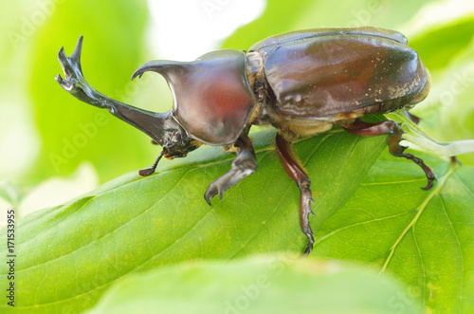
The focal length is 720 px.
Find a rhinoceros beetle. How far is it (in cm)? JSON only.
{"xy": [275, 98], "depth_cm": 12.9}
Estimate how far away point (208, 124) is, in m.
0.122
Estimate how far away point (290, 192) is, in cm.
11.7
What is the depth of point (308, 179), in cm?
11.8
